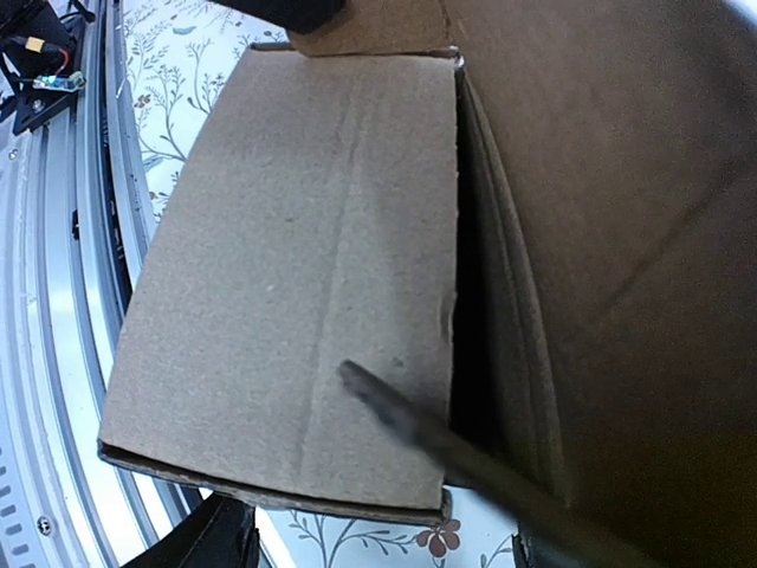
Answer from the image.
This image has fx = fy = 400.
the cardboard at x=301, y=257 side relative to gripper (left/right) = left
